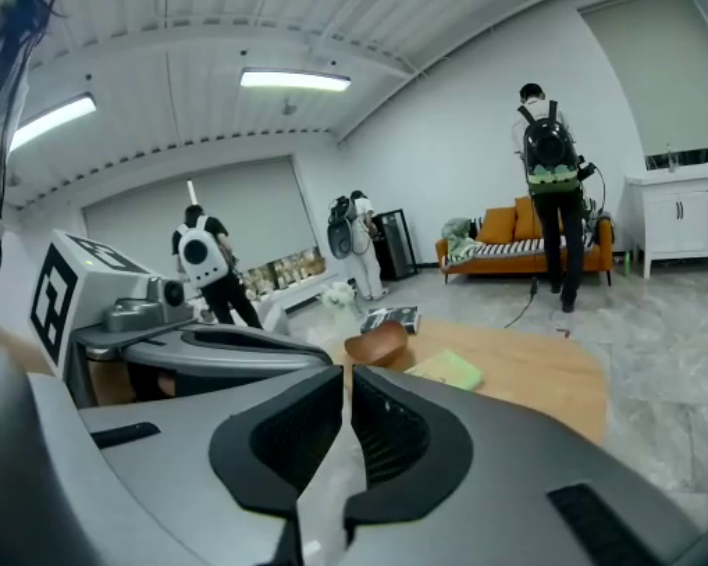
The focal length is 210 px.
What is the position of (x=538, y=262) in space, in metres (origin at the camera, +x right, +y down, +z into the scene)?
(1.560, -0.147, 1.443)

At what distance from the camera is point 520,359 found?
0.505m

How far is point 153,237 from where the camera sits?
2226mm

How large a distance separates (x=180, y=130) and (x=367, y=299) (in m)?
3.298

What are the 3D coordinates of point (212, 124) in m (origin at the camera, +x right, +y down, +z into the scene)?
(-1.842, -2.034, 1.949)

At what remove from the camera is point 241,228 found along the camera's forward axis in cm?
291.8

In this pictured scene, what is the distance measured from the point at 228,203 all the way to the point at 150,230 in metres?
1.230

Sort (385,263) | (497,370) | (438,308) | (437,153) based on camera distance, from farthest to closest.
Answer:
(385,263), (437,153), (438,308), (497,370)

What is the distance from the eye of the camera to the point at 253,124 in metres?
2.329

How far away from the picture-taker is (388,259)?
10.026 ft

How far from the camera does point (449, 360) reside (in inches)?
23.28

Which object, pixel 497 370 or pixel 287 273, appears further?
pixel 287 273

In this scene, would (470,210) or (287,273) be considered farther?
(287,273)

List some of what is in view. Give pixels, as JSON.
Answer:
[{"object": "table", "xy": [538, 370]}]

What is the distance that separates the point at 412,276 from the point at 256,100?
3201 millimetres

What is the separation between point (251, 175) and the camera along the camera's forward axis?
2898 mm

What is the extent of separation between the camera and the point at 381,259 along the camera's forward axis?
10.407 feet

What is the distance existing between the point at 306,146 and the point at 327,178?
681mm
